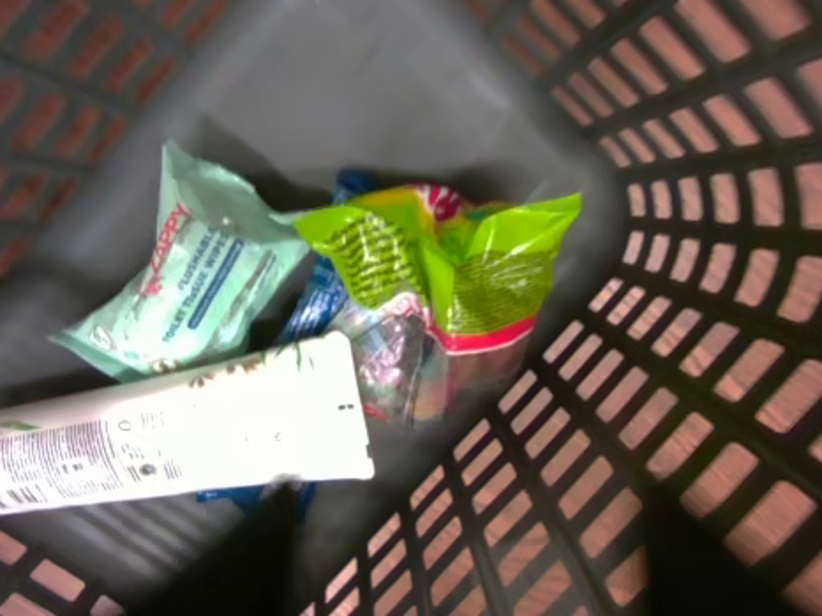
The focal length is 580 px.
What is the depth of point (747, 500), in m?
0.161
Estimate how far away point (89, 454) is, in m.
0.262
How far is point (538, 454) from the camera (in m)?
0.256
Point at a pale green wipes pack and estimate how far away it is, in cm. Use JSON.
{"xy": [171, 323], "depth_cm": 27.4}
